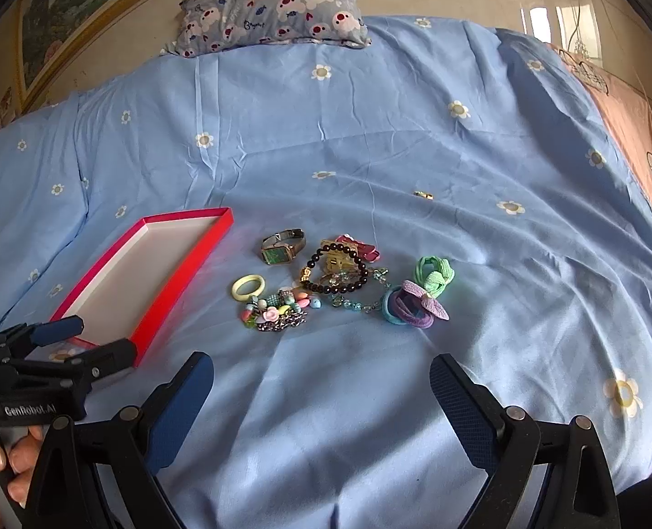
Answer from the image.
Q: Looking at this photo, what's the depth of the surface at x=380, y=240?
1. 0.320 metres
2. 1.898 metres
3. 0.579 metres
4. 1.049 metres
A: 1.
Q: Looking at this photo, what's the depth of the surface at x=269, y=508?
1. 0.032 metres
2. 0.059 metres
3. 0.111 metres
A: 3.
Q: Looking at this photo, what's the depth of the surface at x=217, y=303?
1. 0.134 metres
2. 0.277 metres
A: 2.
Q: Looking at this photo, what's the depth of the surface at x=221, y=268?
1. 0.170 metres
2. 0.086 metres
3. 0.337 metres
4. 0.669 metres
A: 3.
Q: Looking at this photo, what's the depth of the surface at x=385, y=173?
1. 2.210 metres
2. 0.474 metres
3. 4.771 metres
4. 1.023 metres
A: 2.
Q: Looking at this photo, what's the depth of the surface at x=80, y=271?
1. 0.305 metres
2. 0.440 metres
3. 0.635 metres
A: 2.
